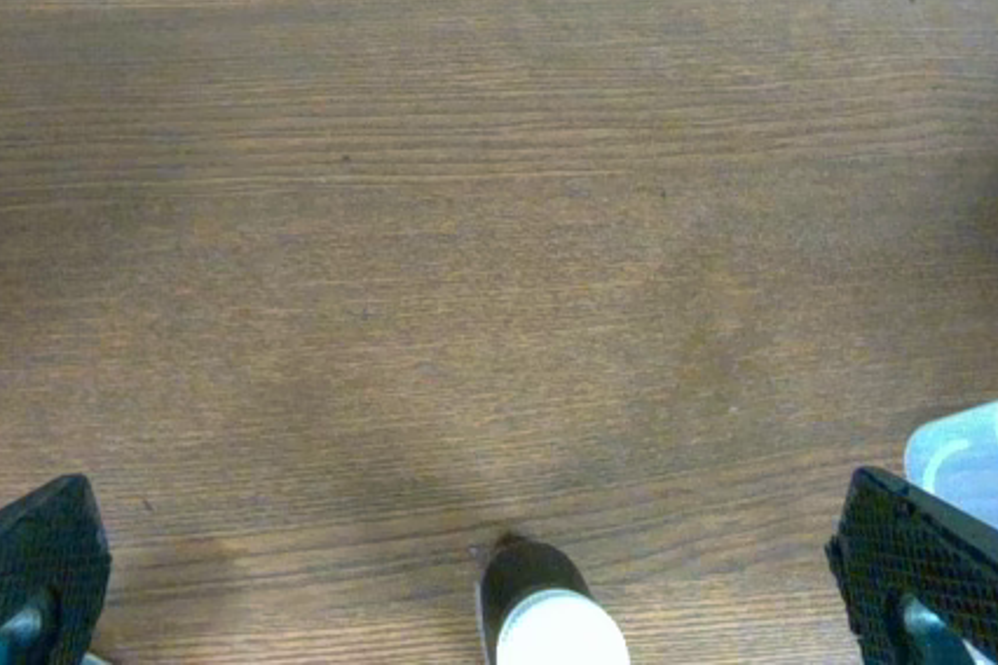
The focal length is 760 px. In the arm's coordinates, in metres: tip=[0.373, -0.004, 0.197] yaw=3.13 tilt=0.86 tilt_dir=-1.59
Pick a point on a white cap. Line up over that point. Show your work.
White cap: pixel (542, 614)
Going straight down, the gripper lands at: (469, 549)
Error right in the picture ≈ 0.017 m
Error up in the picture ≈ -0.016 m
Picture right, in the arm's axes = (cos(yaw), sin(yaw)) = (cos(3.13), sin(3.13)) = (-1.000, 0.012)
Picture up, in the arm's axes = (-sin(yaw), cos(yaw)) = (-0.012, -1.000)
Move = error right × picture right + error up × picture up = 0.017 × (-1.000, 0.012) + (-0.016) × (-0.012, -1.000) = (-0.017, 0.016) m
Target = tip + move = (0.373, -0.004) + (-0.017, 0.016) = (0.356, 0.012) m
Length of the move = √((-0.017)² + 0.016²) = 0.023 m
Already lined up (within 0.02 m)? 0.023 ≥ 0.02, so no
